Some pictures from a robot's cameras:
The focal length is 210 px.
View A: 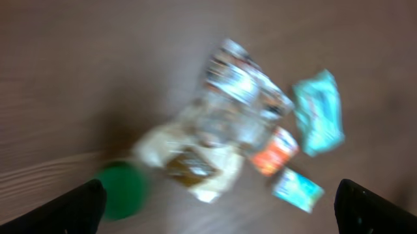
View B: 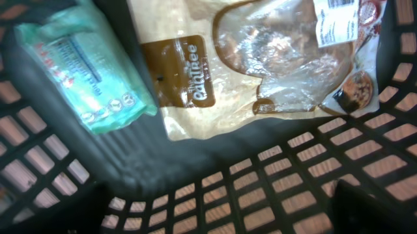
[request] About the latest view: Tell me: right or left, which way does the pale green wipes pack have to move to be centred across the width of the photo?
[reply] Right.
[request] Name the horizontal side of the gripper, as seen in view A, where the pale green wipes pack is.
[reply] Right.
